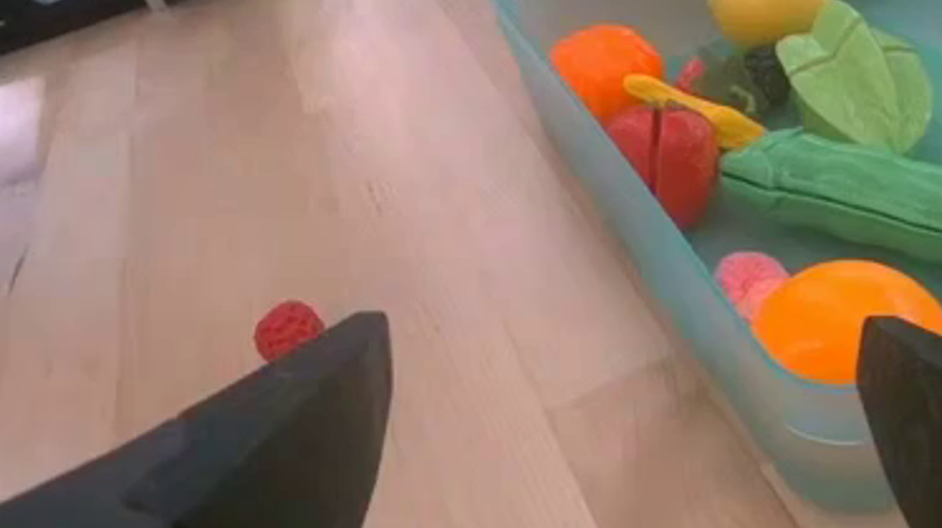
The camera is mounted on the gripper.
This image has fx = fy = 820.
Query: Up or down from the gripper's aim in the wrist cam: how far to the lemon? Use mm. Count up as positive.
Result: 20
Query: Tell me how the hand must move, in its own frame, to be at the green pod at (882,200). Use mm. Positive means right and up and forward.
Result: (95, -31, 155)
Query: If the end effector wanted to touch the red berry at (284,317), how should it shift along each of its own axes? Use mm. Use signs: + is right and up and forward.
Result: (-108, -78, 164)
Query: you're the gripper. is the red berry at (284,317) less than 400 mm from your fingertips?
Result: yep
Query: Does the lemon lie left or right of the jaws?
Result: right
